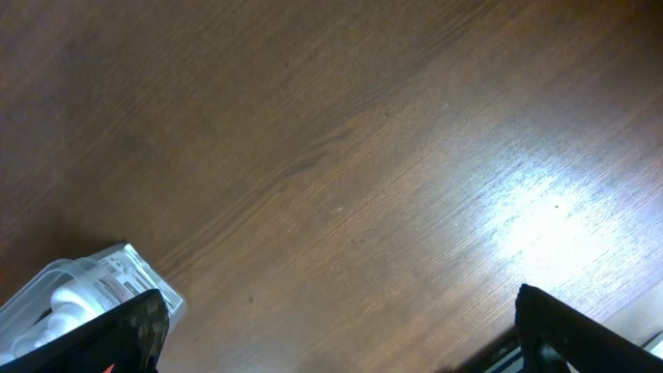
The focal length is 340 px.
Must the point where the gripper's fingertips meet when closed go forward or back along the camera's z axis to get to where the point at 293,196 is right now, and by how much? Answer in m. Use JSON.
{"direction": "forward", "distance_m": 0.291}

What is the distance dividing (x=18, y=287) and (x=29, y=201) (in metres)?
0.110

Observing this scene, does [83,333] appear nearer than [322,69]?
Yes

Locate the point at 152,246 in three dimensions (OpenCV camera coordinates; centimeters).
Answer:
(-20.7, 7.2, 39.5)

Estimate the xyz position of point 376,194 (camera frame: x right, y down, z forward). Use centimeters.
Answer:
(5.5, 1.0, 38.5)

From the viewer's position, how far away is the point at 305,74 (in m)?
0.365

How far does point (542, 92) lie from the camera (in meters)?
0.366

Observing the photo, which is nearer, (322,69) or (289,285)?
(322,69)

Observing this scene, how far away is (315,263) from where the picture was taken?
1.305 feet

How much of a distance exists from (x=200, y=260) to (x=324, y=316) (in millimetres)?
164

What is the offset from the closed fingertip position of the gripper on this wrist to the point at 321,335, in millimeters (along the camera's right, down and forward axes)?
(-8, 149, 317)

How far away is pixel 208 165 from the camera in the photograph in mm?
381

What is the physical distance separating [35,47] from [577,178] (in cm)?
62.0

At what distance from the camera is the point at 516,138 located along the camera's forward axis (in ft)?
1.227

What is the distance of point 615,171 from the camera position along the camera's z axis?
0.378 m

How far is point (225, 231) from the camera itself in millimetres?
392

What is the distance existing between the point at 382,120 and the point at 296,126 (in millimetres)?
95

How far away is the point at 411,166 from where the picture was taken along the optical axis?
0.380 m

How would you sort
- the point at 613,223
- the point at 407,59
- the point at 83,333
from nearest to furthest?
the point at 83,333
the point at 407,59
the point at 613,223

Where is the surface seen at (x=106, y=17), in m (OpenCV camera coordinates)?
(-0.239, -0.181, 0.358)

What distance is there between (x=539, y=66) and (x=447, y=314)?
301mm

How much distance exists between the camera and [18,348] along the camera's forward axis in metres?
0.313

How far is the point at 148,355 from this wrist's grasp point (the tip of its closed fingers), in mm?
48

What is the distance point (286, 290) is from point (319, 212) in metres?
0.104

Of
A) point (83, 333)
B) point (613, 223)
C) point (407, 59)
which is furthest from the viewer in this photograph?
point (613, 223)

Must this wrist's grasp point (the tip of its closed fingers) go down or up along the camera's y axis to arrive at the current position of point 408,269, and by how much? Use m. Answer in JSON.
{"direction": "down", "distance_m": 0.066}
